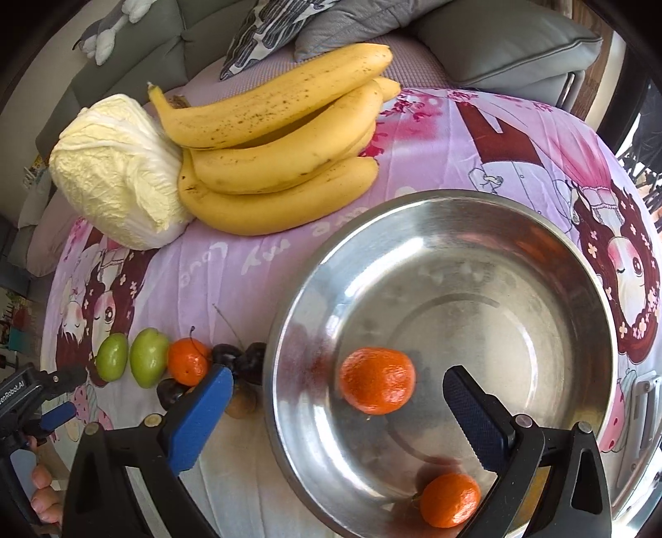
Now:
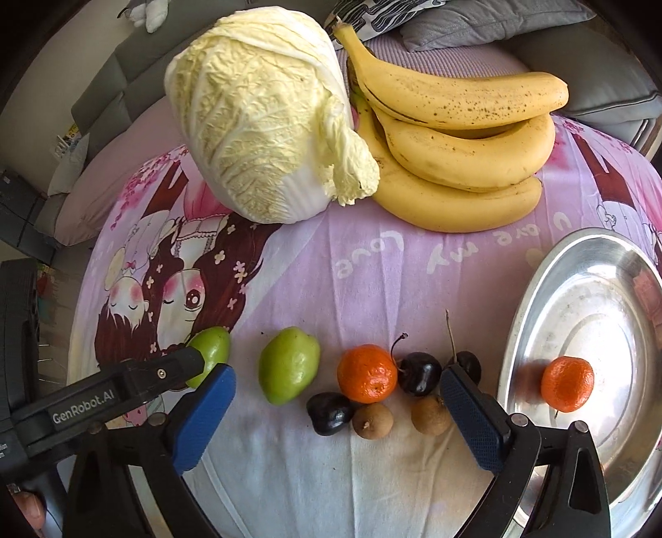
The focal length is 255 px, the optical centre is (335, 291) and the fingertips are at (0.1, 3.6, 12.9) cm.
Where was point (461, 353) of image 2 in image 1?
[254, 344]
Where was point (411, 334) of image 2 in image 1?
[224, 328]
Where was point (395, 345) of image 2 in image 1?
[214, 338]
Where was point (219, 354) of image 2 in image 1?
[119, 353]
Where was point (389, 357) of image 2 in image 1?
[204, 348]
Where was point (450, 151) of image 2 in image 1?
[233, 164]
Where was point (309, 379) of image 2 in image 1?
[159, 367]
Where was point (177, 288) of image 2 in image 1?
[101, 307]
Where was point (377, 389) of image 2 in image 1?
[188, 372]
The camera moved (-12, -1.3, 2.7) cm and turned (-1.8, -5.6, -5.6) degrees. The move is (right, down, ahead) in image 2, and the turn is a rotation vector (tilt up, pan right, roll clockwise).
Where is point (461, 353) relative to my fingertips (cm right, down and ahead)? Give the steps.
Match in image 1: (254, 344)
Lens distortion: too large to triangulate
Depth: about 14.1 cm
Right of the camera: about 7.8 cm
Down from the camera: about 3.9 cm
Offset = (right, down, depth) - fingertips = (7.8, 3.9, 14.1) - (0.1, 3.6, 12.9) = (7.7, 0.3, 1.2) cm
Is that point where the fingertips would close? no
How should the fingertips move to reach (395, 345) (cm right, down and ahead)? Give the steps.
Match in image 1: (214, 338)
Lens distortion: too large to triangulate
Depth: about 16.3 cm
Right of the camera: about 4.0 cm
Down from the camera: about 3.6 cm
Offset = (right, down, depth) - fingertips = (4.0, 3.6, 16.3) - (0.1, 3.6, 12.9) = (3.9, 0.0, 3.4) cm
Is that point where the fingertips would close? no
